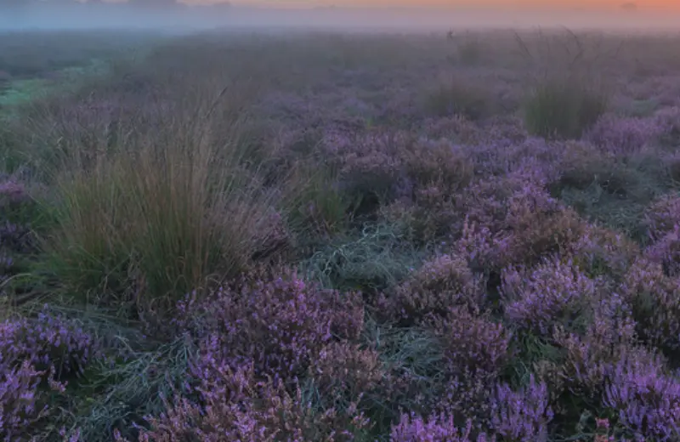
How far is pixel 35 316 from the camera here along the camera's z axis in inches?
130

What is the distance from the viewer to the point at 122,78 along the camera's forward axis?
16.2 metres

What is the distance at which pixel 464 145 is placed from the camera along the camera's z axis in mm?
7340

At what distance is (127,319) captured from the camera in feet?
10.5

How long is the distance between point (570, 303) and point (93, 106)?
7713 mm

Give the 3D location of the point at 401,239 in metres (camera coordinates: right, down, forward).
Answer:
(0.48, 0.14, 4.47)

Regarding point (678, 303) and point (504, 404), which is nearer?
point (504, 404)

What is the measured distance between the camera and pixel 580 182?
5727 mm

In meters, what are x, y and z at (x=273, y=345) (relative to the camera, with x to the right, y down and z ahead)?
(-0.31, 0.59, 2.69)

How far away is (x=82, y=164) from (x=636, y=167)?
18.2 ft

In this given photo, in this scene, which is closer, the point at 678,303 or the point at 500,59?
the point at 678,303

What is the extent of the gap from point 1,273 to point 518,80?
1584 cm

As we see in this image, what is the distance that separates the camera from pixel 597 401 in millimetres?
2479

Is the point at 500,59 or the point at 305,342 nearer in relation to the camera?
the point at 305,342

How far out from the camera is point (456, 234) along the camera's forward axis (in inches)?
175

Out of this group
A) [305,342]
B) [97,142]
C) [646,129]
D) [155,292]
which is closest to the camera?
[305,342]

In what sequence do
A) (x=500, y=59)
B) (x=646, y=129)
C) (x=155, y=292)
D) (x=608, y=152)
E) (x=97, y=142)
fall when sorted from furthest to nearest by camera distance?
(x=500, y=59)
(x=646, y=129)
(x=608, y=152)
(x=97, y=142)
(x=155, y=292)

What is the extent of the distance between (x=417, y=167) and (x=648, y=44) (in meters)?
34.8

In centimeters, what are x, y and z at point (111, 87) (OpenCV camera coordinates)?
(-592, -347, 1480)

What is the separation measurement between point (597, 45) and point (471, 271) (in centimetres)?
646

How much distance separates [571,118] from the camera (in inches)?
327

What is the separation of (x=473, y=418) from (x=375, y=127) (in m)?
7.09

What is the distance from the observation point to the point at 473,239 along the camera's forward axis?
4.02 meters
